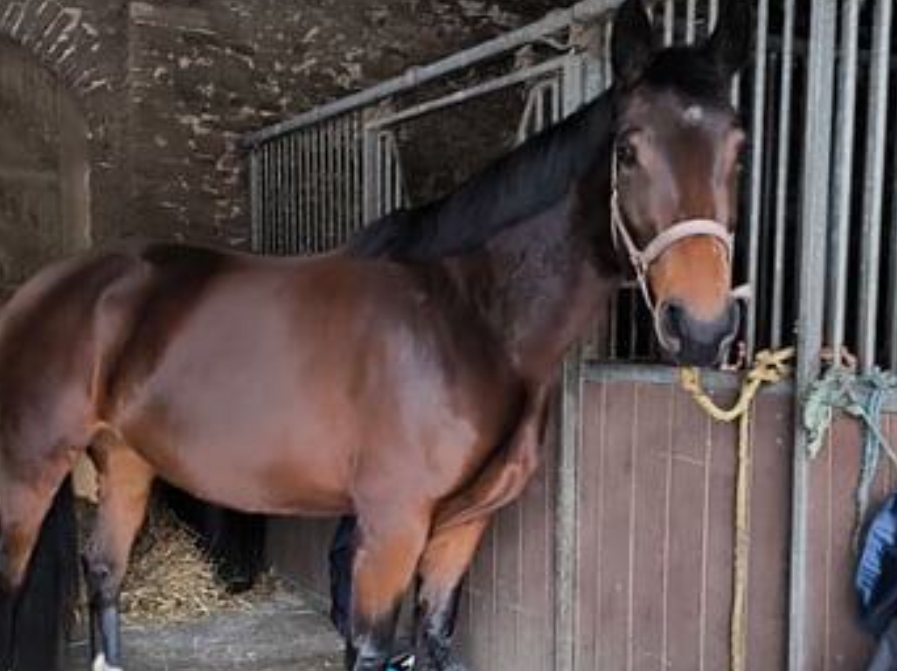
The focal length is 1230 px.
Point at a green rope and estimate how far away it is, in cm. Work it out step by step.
Position in the image: (861, 407)
Edges: (832, 360), (861, 533)
Size in the image = sqrt((861 - 832)**2 + (533 - 360)**2) = 175 px
Physical size ~ 41.3 cm
Distance = focal length * physical size / size in the image = 1230 * 41.3 / 175 = 290.3 cm
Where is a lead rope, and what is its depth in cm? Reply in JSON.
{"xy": [743, 512], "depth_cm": 317.1}
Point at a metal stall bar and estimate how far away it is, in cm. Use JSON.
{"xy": [811, 336], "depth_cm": 300.8}
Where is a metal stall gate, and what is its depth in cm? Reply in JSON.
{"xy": [628, 425], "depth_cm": 364.5}
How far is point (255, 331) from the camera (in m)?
3.828
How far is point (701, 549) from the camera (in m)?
3.342
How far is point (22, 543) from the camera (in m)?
4.200
